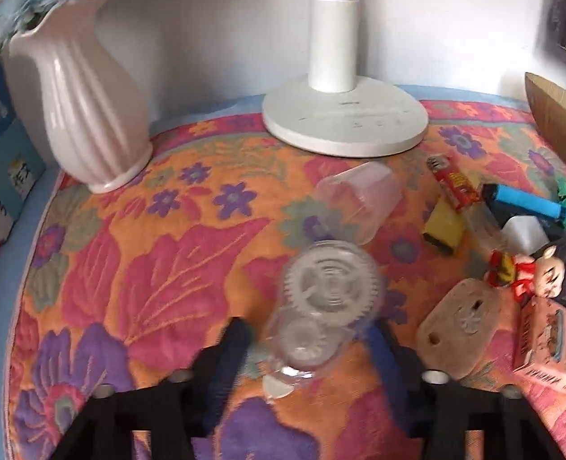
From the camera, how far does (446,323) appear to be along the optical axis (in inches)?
4.08

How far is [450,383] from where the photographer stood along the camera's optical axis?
61 millimetres

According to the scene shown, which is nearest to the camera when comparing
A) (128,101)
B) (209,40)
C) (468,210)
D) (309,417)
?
(309,417)

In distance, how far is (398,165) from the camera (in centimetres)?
19.1

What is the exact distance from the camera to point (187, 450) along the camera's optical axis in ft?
0.144

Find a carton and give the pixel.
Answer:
[556, 343]

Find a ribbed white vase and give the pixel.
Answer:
[80,106]

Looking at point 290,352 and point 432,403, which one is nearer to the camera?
point 432,403

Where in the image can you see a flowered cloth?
(139, 267)

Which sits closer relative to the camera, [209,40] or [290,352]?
[290,352]

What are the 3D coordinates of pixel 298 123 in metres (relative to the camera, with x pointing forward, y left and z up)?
(0.211, -0.011, 0.087)

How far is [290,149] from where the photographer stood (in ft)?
0.683

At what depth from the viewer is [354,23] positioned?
0.196 meters

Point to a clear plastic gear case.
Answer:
(323,307)

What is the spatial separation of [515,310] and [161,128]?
340mm

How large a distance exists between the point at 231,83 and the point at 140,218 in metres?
0.218

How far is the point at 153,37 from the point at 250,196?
24.5 cm

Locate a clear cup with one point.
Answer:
(361, 200)

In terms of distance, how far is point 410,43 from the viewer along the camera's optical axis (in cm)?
28.3

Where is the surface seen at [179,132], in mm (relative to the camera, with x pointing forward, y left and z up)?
(246, 103, 96)

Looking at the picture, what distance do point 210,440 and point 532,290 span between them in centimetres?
17.2

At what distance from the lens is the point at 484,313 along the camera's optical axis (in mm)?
103
